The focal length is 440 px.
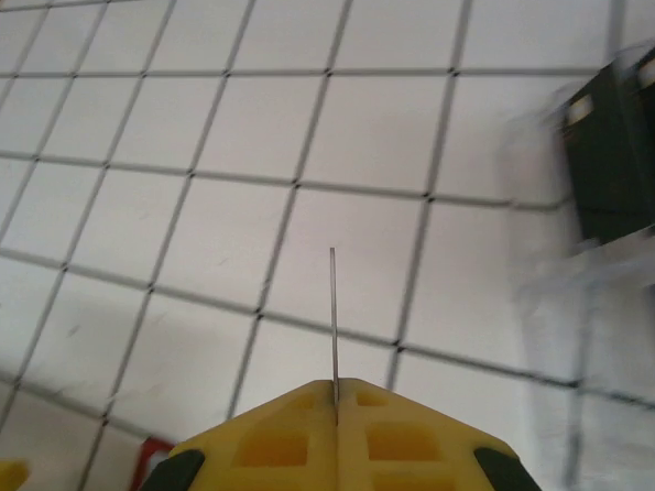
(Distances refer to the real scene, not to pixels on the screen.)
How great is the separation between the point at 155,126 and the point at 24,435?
0.28 meters

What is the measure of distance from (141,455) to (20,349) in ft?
0.52

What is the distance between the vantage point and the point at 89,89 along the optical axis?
0.45m

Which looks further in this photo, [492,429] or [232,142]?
[232,142]

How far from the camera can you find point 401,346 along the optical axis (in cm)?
26.7

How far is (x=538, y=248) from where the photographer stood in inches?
10.20

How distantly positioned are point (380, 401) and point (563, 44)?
0.31m

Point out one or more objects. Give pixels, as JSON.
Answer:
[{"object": "clear tray", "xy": [591, 272]}]

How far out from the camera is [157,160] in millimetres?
383

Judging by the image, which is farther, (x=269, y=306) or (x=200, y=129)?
(x=200, y=129)

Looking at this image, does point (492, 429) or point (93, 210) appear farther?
point (93, 210)

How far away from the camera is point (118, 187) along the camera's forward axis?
0.39m

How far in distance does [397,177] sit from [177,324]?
0.19 m

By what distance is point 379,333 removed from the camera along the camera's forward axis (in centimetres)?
27.4

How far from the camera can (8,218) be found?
42.5 cm

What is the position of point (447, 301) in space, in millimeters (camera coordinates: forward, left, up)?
(267, -74, -34)

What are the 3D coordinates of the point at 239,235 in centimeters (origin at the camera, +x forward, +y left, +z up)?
(33.1, 6.7, 0.8)

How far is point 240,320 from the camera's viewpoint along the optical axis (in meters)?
0.31
